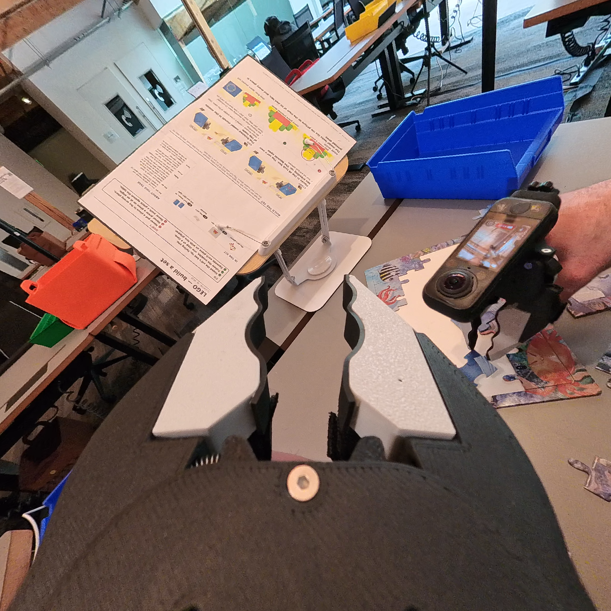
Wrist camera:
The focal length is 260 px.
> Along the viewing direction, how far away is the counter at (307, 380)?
about 45.1cm
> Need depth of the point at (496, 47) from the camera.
about 252.2cm
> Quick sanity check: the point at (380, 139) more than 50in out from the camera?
yes
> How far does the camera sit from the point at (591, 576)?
about 21.3cm
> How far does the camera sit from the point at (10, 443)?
about 133.3cm
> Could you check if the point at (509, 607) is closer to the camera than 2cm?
no
